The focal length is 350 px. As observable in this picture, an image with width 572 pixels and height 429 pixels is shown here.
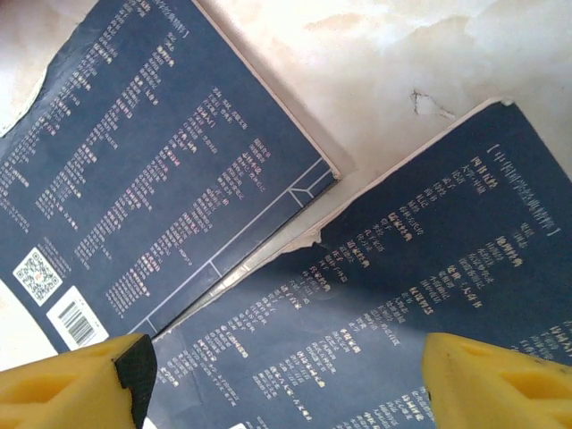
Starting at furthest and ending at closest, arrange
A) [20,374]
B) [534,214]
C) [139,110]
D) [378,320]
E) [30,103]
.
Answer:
[30,103], [139,110], [378,320], [534,214], [20,374]

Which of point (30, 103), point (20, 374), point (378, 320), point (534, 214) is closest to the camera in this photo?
point (20, 374)

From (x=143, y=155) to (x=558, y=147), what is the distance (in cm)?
16.3

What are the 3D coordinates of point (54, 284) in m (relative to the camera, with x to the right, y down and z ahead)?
(-0.129, 0.037, 0.194)

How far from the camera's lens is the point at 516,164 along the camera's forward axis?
0.110 m

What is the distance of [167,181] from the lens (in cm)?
15.9

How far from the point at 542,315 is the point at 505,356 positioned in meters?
0.051

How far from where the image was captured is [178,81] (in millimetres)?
151

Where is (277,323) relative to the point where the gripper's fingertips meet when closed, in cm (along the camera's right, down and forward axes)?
(-0.4, 0.9, 5.3)

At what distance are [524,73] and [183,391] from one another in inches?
7.56

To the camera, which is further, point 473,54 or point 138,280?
point 138,280

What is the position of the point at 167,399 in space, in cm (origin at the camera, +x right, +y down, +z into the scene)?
(-5.9, 9.1, 17.4)

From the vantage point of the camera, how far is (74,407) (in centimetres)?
6.1

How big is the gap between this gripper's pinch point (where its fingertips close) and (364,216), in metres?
0.058

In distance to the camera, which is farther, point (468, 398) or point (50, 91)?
point (50, 91)

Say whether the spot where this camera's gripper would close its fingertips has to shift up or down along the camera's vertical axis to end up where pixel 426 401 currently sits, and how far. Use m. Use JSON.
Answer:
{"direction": "down", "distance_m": 0.032}

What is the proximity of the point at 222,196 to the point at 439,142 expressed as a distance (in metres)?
0.087

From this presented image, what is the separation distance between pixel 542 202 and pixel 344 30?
91 mm

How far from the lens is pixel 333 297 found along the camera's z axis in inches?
5.34

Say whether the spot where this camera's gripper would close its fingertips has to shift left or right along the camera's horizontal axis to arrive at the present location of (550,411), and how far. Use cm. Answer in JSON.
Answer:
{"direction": "right", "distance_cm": 4.3}

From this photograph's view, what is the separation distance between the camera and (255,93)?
14.1 cm

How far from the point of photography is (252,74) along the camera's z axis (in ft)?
0.461

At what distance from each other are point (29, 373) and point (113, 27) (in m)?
0.150

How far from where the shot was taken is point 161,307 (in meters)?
0.169

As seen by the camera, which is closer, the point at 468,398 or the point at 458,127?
the point at 468,398

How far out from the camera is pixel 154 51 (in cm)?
15.3

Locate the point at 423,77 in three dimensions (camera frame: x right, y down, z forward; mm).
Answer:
(49, -51, 125)
